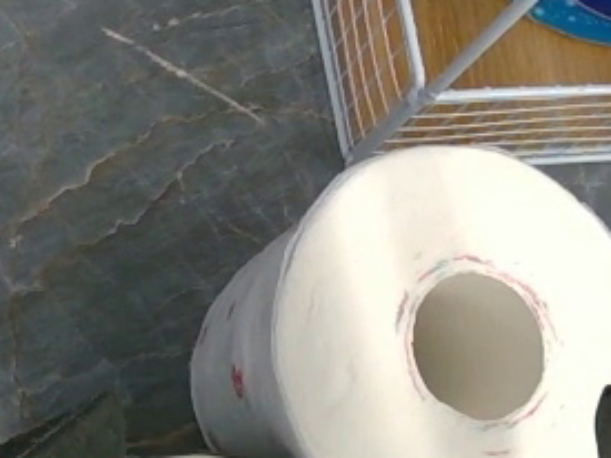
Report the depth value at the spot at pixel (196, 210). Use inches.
Roughly 12.9 in.
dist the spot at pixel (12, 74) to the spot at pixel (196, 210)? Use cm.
Roughly 8.0 cm.
